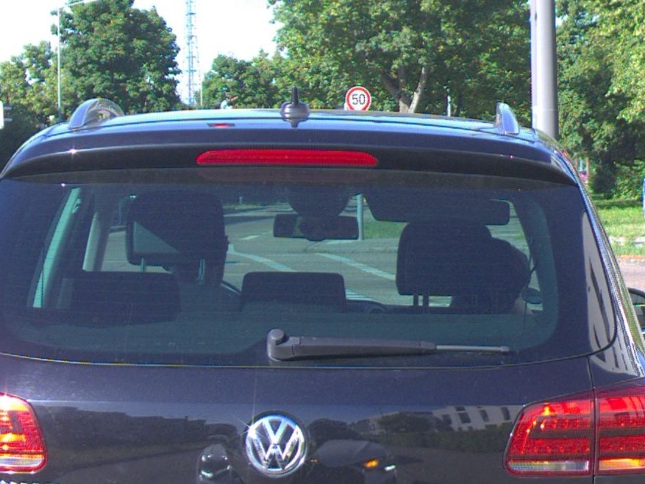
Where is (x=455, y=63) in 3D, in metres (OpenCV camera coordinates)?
(3.62, -4.83, 68.55)

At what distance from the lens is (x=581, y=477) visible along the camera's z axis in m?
4.71

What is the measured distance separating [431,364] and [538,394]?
1.05ft

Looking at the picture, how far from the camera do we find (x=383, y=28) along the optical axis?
2654 inches

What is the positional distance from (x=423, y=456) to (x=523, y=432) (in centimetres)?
20

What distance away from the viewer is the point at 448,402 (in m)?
4.74

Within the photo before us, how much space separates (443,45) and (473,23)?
1.39 meters

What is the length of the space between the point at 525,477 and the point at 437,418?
0.22 metres

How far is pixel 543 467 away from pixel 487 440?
0.45 feet

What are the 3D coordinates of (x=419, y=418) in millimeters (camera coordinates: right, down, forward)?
(178, 322, 4640)

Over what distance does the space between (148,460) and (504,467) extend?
0.66 metres

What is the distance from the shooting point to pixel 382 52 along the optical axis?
6860 cm

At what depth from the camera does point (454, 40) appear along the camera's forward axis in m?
77.9

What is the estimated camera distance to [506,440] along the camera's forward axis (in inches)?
184

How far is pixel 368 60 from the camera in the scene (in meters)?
72.5

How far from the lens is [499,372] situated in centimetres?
473

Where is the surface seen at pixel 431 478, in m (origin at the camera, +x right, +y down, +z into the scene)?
(0.20, 0.43, 4.66)

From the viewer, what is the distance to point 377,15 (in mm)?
67746
